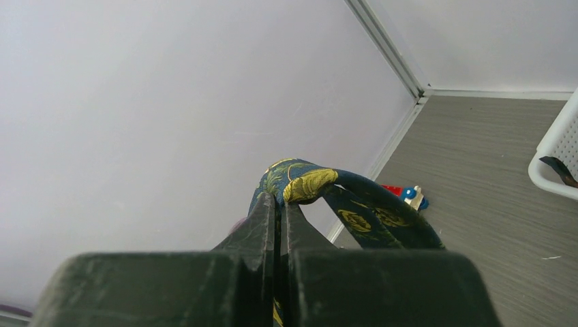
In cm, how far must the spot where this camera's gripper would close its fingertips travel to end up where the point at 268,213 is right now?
3.5

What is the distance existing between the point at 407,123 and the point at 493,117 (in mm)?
228

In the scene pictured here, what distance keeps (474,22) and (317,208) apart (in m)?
0.59

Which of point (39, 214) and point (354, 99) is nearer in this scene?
point (39, 214)

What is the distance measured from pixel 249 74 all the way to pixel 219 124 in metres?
0.14

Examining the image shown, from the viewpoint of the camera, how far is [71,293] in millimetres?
31

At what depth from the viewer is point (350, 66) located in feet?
2.70

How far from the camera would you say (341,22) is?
776 millimetres

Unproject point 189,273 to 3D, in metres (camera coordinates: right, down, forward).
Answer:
(-0.010, 0.012, 0.032)

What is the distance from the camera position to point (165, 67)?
60.5 centimetres

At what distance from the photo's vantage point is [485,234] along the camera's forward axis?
58.5cm

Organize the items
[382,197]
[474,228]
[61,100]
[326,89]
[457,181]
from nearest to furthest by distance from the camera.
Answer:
[382,197]
[61,100]
[474,228]
[457,181]
[326,89]

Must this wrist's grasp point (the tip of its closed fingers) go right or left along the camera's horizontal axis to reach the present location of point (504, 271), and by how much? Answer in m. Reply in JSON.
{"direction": "right", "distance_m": 0.403}

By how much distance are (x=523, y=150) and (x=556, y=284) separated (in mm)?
279

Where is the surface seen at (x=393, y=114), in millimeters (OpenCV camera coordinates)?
(344, -169, 935)

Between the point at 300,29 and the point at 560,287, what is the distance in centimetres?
71.8

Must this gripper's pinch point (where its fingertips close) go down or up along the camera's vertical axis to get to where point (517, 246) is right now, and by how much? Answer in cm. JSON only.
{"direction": "down", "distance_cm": 12.9}

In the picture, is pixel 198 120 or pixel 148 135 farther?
pixel 198 120

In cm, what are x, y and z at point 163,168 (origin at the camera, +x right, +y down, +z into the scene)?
(-26.8, 0.3, 64.8)

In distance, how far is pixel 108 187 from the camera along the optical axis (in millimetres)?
606

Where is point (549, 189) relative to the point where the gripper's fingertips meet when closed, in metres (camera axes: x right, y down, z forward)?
(0.416, 0.016, 0.306)

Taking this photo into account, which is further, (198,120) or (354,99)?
(354,99)

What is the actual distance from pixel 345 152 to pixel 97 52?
0.65 metres

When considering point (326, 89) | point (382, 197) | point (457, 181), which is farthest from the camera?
point (326, 89)

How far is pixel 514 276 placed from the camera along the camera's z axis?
517 mm

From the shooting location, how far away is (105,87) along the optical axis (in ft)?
1.85

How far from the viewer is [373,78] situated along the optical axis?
0.87m
